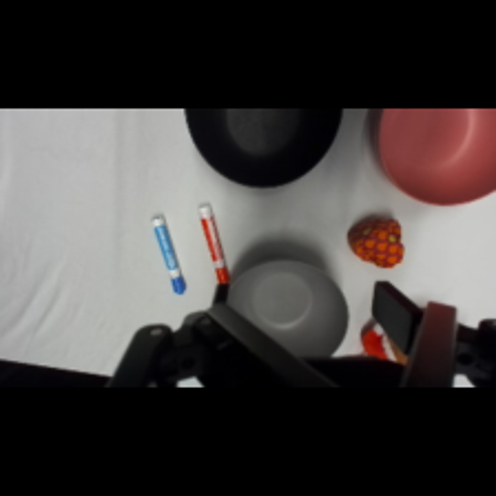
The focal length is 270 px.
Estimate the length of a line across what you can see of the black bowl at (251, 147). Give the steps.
Physical size: about 15.1 cm
Edges: (198, 148), (328, 148)
Size in pixels = 328 - 198 = 130 px
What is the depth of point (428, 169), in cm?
35.6
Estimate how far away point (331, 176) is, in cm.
36.9
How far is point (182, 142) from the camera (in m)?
0.368
